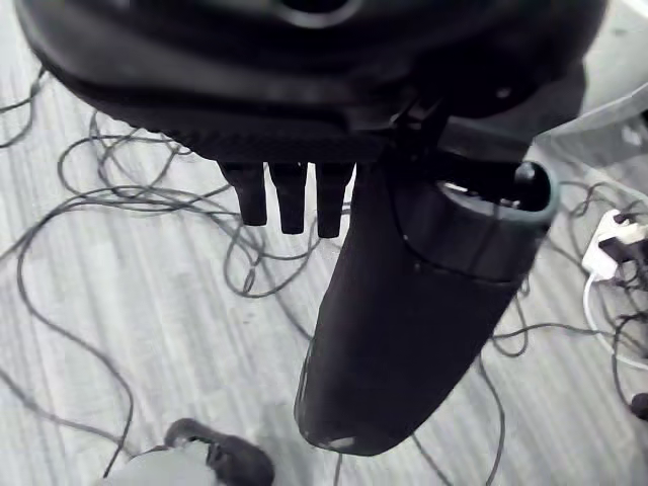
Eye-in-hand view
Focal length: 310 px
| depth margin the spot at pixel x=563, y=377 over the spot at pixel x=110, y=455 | 26.1 cm |
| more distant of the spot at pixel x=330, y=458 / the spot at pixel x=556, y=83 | the spot at pixel x=330, y=458 |
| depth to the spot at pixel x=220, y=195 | 66.7 cm |
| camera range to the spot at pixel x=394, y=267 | 6.2 cm |
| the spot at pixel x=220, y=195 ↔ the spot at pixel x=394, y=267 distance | 67.6 cm |
